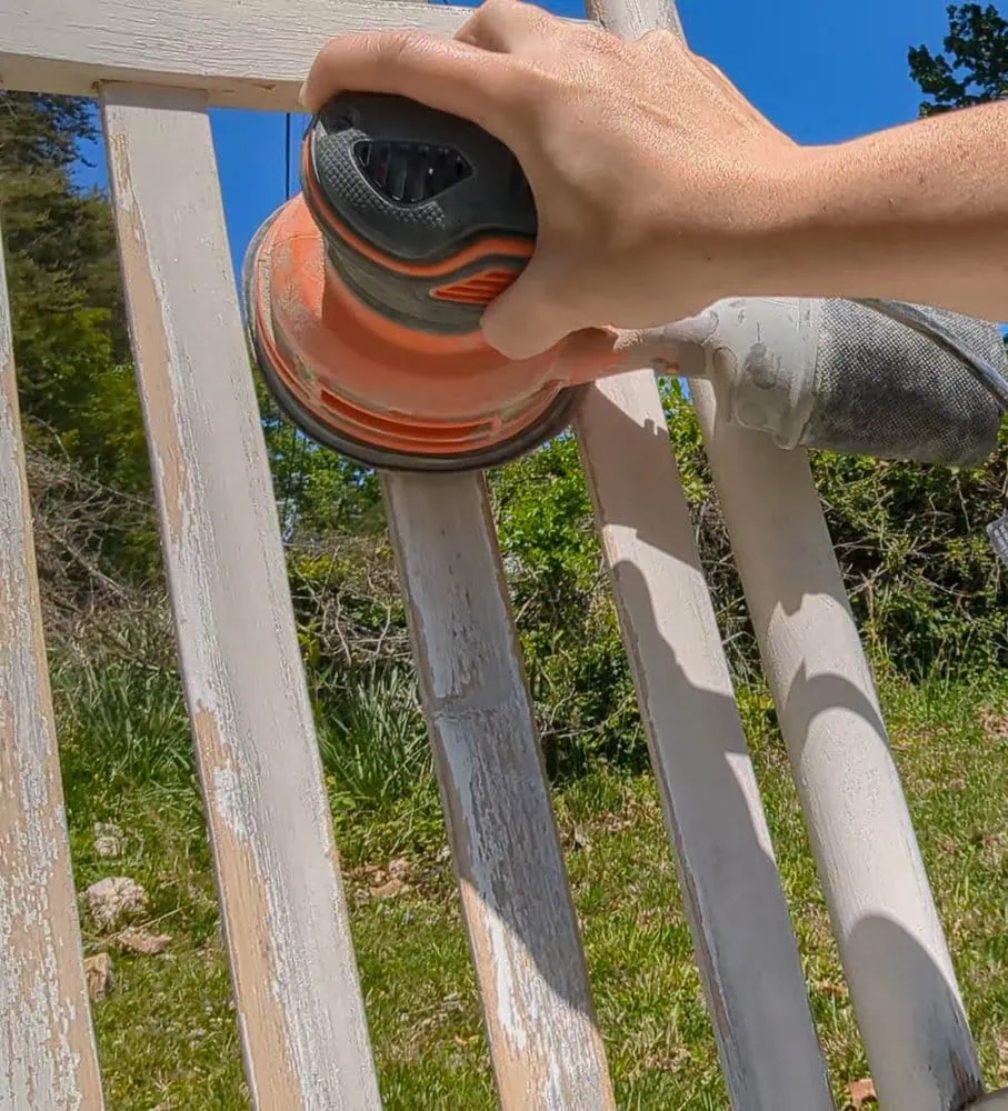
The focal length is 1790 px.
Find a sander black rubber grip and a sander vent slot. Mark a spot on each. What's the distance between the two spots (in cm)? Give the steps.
Sander black rubber grip: pixel (418, 209), depth ≈ 57.7 cm
Sander vent slot: pixel (409, 169), depth ≈ 57.8 cm
Difference in the image plane ≈ 1.3 cm
Depth difference = 57.8 - 57.7 = 0.1 cm
Distance = sqrt(difference in the image plane^2 + depth difference^2) = sqrt(1.3^2 + 0.1^2) = 1.3 cm
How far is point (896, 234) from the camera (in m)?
0.490
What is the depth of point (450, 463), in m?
0.690
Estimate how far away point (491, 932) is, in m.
0.648
